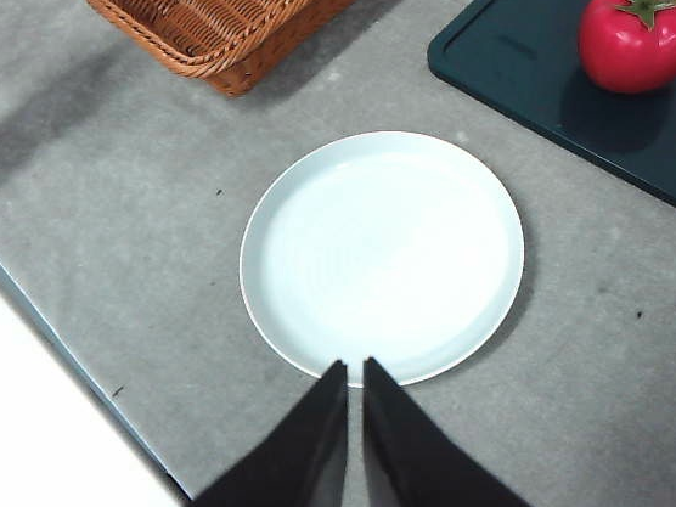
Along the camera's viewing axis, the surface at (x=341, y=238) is 0.381 meters out.
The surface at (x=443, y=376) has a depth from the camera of 0.330 meters.
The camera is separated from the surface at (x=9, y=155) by 0.488 meters.
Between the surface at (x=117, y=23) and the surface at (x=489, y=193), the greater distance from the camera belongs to the surface at (x=117, y=23).
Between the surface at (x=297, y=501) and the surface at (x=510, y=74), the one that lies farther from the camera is the surface at (x=510, y=74).
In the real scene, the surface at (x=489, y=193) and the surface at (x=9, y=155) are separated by 0.410 meters, point to point.
